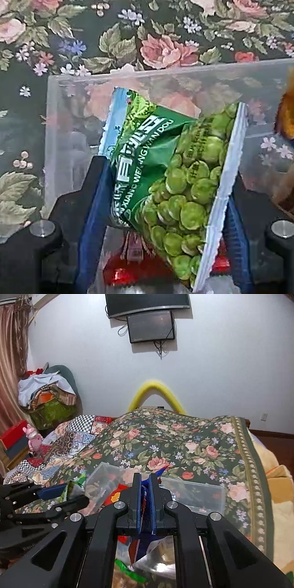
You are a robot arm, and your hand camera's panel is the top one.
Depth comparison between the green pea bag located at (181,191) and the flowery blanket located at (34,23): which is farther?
The flowery blanket.
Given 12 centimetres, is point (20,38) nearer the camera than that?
No.
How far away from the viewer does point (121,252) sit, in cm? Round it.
18 centimetres.
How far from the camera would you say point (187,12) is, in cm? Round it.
36 centimetres.
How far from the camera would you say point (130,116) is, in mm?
120 millimetres.
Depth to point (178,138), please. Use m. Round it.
0.11 metres.
